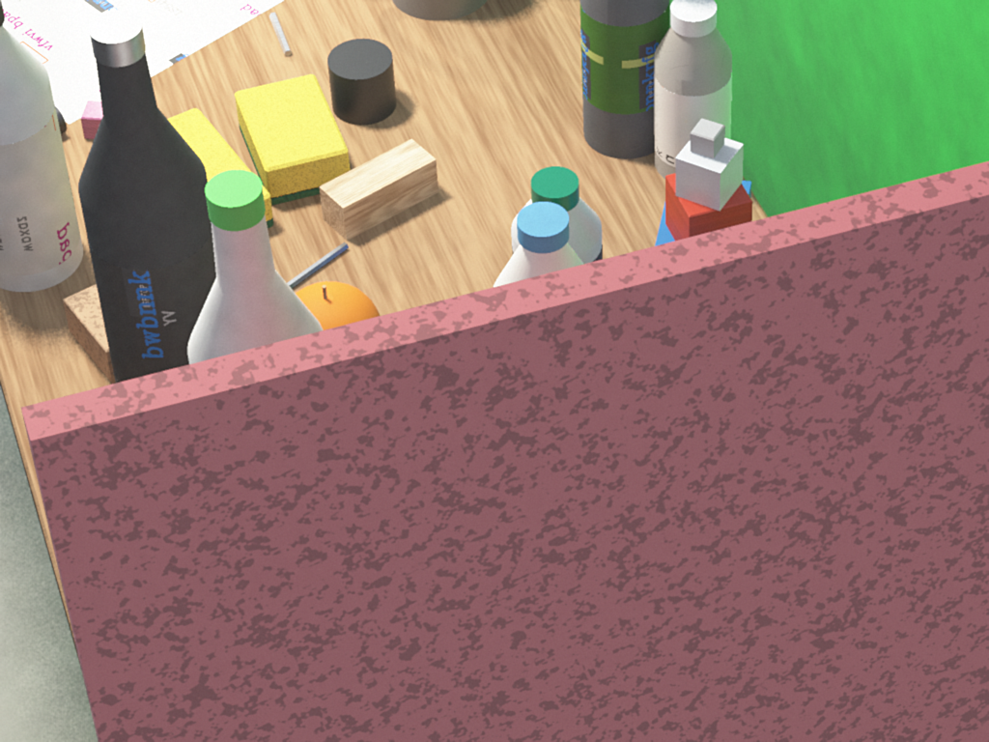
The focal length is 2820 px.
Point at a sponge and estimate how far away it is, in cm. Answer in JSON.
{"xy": [292, 137], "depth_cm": 192.3}
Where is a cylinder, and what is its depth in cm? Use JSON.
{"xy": [361, 81], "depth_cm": 195.3}
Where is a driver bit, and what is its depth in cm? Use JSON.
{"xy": [280, 34], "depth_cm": 205.0}
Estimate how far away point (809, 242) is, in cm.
120.1
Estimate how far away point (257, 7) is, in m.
2.08
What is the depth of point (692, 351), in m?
1.22
